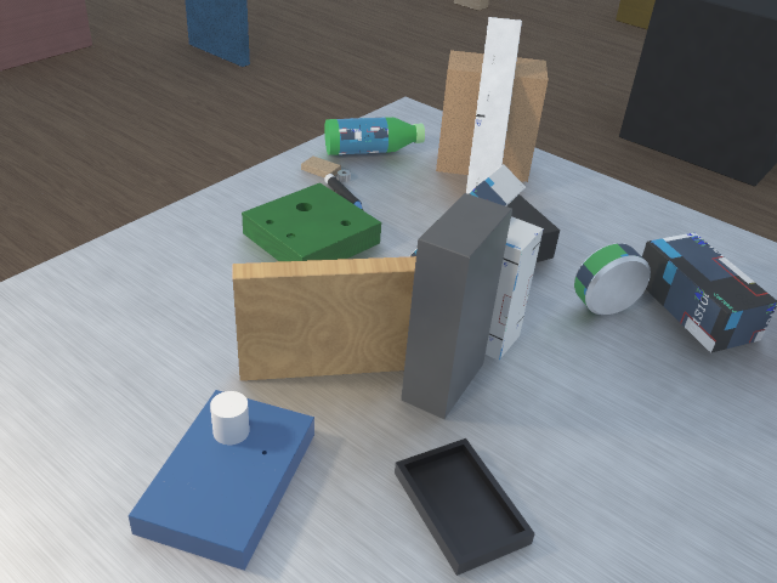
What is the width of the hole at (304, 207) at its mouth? 2.2cm
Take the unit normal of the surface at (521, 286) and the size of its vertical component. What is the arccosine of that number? 90°
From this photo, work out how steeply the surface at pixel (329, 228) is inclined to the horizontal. 0°
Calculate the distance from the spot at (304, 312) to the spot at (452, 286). 16.1cm
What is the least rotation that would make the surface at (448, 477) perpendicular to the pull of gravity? 0°
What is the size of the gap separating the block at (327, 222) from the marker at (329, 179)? 2.2cm
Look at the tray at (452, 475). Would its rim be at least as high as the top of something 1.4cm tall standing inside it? no
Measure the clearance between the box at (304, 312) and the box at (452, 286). 1.2cm
